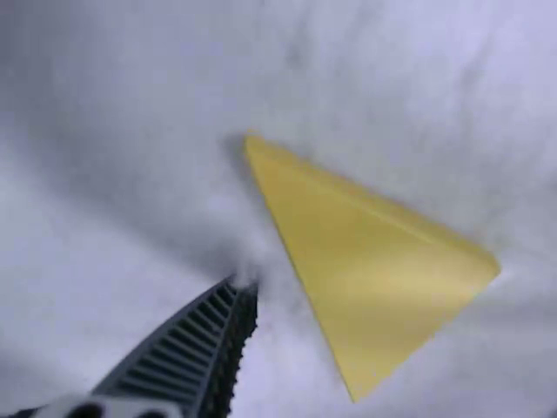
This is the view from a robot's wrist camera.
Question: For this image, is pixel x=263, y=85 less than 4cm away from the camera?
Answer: No.

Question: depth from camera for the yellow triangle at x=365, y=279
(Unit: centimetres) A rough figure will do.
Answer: About 12cm.

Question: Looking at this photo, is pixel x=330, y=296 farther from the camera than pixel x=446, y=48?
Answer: Yes.

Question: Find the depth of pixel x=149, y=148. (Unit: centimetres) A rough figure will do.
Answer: About 11cm.

